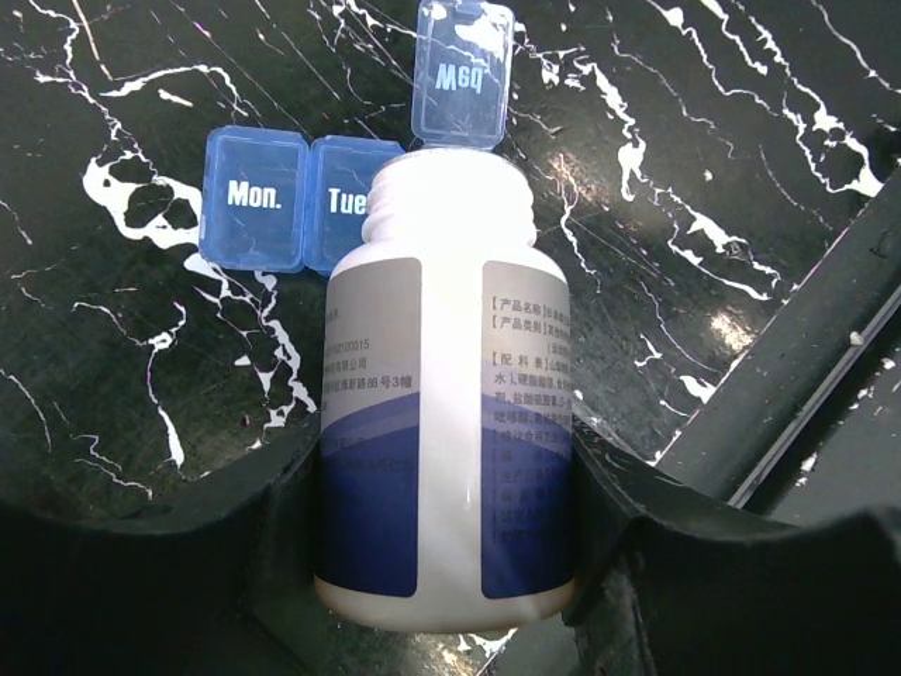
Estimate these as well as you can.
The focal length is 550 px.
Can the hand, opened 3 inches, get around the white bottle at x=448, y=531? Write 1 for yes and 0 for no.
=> 1
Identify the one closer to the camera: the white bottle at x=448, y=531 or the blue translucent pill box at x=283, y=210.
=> the white bottle
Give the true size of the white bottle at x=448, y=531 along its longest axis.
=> 8.4 centimetres
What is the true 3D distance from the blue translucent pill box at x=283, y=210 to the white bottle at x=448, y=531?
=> 10.6 centimetres
